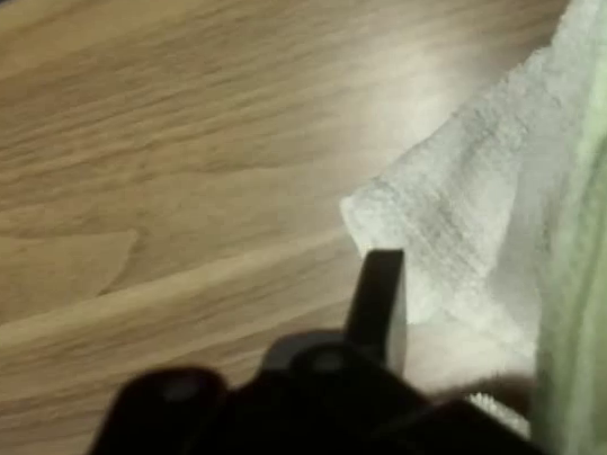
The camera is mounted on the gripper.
Taking depth into account, the spot at pixel [322, 197] and the spot at pixel [306, 217] are 8 mm apart.
From the lens, the spot at pixel [70, 125] is about 298 mm away.
The spot at pixel [24, 434] sits 313 mm from the camera.
The photo places the spot at pixel [306, 217] at a depth of 265 mm.
The camera's distance to the spot at pixel [107, 123] comes out to 292 mm.
The direct distance between the spot at pixel [70, 125] and the spot at pixel [12, 32] works out to 40 mm.
In terms of distance to the camera, between the spot at pixel [12, 32] and the spot at pixel [322, 197] the larger belongs to the spot at pixel [12, 32].
Looking through the camera, the spot at pixel [506, 177] is about 209 mm away.
